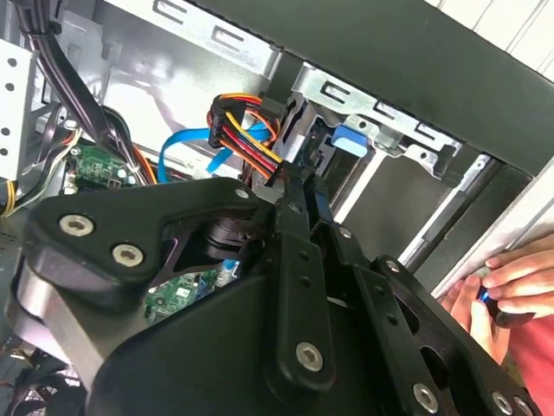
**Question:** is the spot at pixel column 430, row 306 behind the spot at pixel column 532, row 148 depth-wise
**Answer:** No.

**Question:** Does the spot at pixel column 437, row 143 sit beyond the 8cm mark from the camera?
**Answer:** Yes.

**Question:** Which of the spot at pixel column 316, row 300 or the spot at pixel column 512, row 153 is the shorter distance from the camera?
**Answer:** The spot at pixel column 316, row 300 is closer.

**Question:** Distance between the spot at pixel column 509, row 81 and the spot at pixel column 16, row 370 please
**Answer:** Estimated: 47.7cm.

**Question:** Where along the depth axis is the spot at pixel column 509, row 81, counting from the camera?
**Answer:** 13.7cm or so.

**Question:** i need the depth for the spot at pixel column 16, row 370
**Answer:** It's about 35.2cm away.

